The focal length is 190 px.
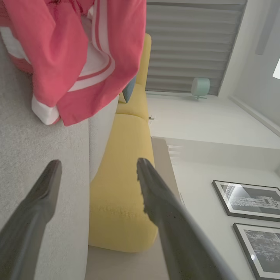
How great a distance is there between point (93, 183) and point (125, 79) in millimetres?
790

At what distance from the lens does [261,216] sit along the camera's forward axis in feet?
5.584

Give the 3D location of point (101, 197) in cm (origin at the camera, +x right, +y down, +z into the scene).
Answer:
(-17.1, 25.8, 83.7)

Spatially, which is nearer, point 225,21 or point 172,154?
point 172,154

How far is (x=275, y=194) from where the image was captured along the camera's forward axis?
198.2 centimetres

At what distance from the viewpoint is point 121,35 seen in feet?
0.492

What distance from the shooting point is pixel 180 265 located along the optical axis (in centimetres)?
6.0

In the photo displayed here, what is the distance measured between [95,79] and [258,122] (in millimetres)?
3209

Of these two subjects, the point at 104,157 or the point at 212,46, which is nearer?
the point at 104,157

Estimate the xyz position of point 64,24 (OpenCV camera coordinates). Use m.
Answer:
(-0.051, -0.080, 0.125)

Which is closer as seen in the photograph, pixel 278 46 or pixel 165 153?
pixel 165 153

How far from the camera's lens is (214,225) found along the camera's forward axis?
1.571 metres

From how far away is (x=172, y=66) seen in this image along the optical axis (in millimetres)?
3695

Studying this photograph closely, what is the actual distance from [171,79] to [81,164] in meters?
3.699

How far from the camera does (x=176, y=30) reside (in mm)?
3423

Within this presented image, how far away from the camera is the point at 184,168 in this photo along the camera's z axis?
2.179 metres

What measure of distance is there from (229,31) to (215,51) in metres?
0.340
